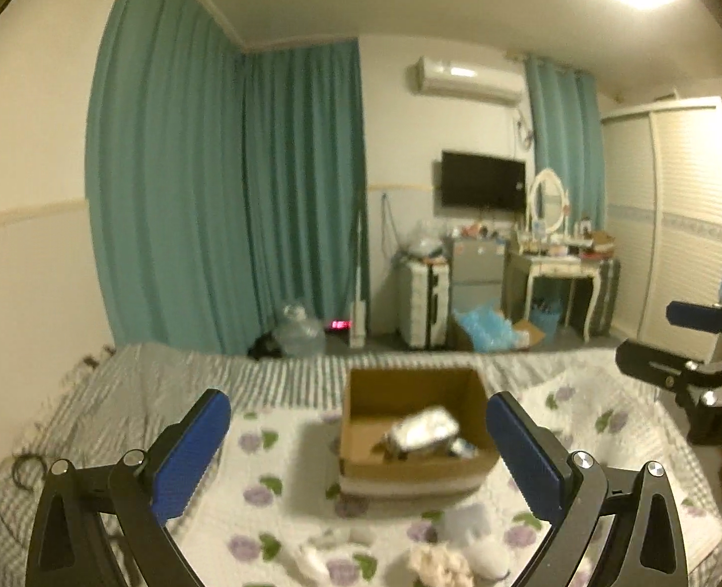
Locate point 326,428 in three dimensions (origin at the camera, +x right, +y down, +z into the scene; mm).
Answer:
(-57, 223, 471)

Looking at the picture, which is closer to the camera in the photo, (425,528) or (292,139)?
(425,528)

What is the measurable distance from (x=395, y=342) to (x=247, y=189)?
62.65 inches

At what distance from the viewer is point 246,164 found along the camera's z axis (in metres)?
2.03

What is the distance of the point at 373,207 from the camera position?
219.6cm

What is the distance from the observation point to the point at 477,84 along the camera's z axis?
178.3cm

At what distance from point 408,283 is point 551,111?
6.433 ft

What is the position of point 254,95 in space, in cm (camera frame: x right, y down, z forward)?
(-80.8, -154.1, 191.6)

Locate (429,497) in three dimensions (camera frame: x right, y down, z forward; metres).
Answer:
(0.096, 0.278, 0.346)

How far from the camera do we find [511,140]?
2.03 metres

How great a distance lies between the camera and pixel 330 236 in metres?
2.27

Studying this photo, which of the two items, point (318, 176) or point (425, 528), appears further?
point (318, 176)

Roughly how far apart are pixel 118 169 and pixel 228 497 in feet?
3.60

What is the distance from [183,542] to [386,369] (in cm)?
39.2

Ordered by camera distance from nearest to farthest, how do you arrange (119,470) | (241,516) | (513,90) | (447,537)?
(119,470) → (447,537) → (241,516) → (513,90)

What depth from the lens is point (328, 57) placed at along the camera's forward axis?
1.88m

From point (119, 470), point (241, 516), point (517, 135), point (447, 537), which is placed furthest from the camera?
point (517, 135)

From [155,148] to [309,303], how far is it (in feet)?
5.34

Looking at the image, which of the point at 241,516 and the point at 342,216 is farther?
the point at 342,216

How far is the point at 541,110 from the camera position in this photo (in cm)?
187.5

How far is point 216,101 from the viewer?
1.51m

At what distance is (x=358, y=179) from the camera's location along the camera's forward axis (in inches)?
84.80

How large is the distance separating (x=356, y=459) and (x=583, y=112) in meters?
3.13
